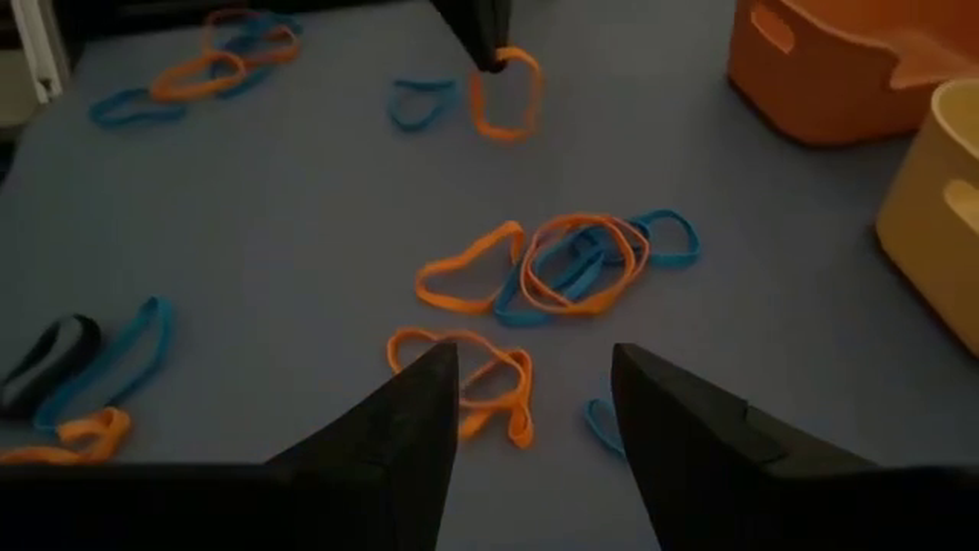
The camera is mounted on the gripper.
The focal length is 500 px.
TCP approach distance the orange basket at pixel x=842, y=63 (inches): 8.2
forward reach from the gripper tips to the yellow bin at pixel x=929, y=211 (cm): 13.5
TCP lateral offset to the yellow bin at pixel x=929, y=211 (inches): 7.7 right
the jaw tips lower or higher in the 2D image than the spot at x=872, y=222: lower
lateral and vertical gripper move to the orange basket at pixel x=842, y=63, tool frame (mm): 187 right, 71 up
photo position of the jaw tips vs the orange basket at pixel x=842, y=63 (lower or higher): lower
